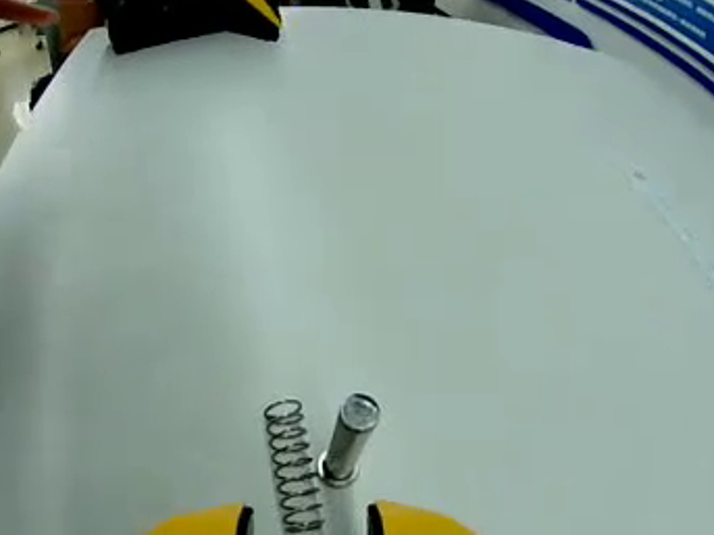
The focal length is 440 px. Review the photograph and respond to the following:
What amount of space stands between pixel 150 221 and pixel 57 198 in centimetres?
8.3

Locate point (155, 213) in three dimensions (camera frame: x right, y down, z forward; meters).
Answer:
(-0.122, -0.035, 0.246)

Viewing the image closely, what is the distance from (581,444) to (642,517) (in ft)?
0.177

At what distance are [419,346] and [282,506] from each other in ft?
0.326

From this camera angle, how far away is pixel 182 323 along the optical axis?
0.196 metres

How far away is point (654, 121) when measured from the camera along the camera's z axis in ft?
1.814

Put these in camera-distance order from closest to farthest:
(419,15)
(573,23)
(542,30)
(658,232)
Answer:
(658,232)
(419,15)
(573,23)
(542,30)

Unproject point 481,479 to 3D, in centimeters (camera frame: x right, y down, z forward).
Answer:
(5.5, 8.8, 16.5)

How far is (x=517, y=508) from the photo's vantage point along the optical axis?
0.157 m

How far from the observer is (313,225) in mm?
255

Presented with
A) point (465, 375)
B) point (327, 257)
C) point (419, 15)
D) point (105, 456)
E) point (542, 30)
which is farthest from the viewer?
point (542, 30)

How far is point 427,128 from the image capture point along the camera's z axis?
0.362 m

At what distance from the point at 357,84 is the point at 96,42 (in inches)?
15.03

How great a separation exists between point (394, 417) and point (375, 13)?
663 mm

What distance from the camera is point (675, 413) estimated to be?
200 mm

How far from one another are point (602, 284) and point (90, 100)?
1.510 ft

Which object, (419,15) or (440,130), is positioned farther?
(419,15)

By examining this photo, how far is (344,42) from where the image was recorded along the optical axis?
49.9 cm

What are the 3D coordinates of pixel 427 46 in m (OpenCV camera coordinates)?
(0.100, -0.297, 0.534)

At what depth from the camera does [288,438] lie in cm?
16.4

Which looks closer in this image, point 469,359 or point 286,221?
point 469,359

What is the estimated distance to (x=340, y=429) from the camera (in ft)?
0.402

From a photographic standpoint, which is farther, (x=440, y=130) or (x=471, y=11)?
(x=471, y=11)
